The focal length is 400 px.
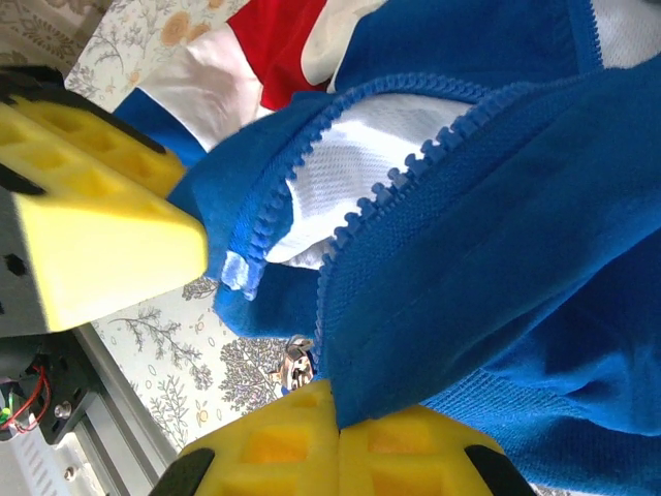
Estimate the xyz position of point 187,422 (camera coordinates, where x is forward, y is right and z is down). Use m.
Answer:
(0.292, -0.107, 0.127)

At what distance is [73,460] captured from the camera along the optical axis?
33.4 centimetres

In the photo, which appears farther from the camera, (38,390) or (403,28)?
(38,390)

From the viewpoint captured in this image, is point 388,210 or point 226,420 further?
point 226,420

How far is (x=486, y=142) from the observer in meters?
0.093

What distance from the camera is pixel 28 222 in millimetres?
82

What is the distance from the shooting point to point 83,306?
94 millimetres

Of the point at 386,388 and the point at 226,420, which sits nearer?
the point at 386,388

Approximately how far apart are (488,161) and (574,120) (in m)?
0.021

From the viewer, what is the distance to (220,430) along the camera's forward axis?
70mm

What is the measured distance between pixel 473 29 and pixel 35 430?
1.568ft

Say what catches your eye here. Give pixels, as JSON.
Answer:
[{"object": "small metal slider", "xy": [297, 367]}]

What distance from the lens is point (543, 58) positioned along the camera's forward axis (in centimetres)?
21.5

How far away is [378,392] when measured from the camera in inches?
2.72

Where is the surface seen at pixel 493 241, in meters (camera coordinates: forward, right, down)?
(0.081, 0.032, -0.001)

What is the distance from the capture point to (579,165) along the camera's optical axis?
3.44 inches

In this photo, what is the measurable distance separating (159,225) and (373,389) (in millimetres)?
61
